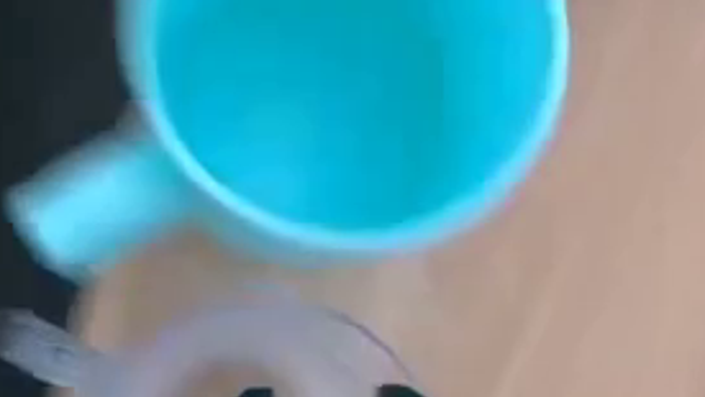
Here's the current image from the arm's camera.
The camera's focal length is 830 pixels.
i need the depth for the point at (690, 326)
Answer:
27.3 cm
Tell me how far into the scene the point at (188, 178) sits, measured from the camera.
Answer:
15.4 cm
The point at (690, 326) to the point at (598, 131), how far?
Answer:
6.7 cm
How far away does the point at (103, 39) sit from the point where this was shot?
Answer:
29.1 cm
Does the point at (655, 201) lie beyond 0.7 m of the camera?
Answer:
no
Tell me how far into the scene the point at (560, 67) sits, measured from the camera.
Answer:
17.1 cm
